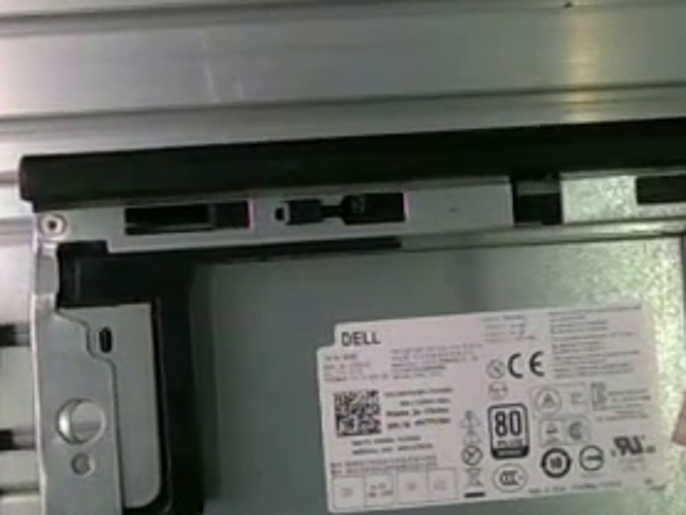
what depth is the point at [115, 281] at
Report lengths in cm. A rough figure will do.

21cm.

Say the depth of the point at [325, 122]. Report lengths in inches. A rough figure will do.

15in.

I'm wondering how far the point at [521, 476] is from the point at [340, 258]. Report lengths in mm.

64mm.

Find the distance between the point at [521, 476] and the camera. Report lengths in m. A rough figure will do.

0.23m.

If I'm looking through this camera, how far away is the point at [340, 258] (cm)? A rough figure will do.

22cm.

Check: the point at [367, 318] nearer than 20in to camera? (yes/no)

Yes.

